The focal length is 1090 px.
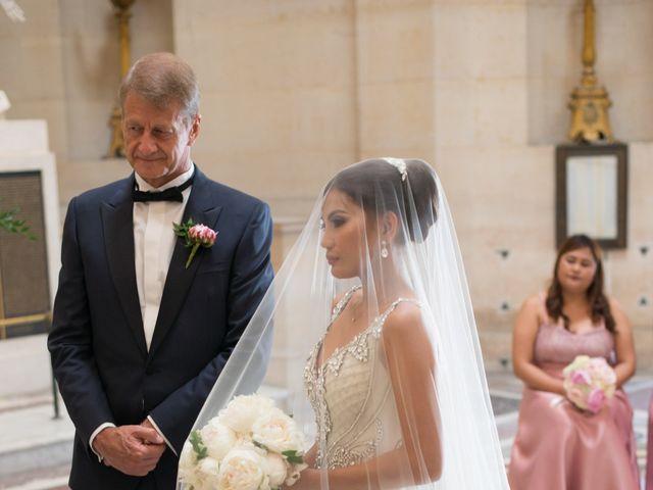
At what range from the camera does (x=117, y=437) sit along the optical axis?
2.90 metres

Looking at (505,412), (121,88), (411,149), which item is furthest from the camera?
(411,149)

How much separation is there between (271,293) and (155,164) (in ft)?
1.55

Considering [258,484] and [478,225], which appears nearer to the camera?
[258,484]

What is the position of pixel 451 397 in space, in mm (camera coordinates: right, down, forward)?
(311, 379, 2697)

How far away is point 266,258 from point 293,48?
7012mm

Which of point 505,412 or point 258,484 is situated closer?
point 258,484

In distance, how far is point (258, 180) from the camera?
10.1 meters

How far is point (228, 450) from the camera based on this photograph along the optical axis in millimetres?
2555

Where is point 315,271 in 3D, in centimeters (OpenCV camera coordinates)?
(-3, 7, 292)

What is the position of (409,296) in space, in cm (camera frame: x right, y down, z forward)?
(20, 13, 265)

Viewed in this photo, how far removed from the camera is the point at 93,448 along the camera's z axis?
2.98m

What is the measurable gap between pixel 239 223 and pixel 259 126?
23.3 feet

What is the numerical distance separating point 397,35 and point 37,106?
3751mm

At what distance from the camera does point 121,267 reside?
3004 millimetres

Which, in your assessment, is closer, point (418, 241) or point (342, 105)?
point (418, 241)

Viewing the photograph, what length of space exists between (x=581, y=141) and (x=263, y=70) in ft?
9.65

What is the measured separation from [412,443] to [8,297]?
610 cm

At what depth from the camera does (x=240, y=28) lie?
1000 centimetres

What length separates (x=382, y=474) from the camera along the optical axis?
8.38ft

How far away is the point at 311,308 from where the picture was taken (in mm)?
2912

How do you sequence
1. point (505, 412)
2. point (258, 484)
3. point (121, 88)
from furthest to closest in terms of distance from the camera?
point (505, 412)
point (121, 88)
point (258, 484)

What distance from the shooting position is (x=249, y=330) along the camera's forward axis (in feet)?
9.37
